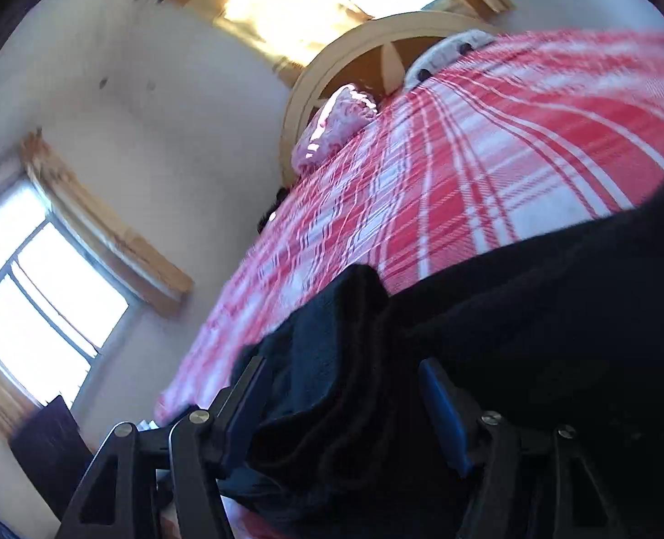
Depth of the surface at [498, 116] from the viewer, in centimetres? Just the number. 28.2
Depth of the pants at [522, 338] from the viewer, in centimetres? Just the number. 9.2
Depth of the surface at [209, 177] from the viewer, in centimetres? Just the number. 216.6
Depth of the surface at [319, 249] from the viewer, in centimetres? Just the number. 44.8
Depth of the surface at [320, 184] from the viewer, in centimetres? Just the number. 97.3
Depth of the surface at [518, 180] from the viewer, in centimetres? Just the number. 14.3
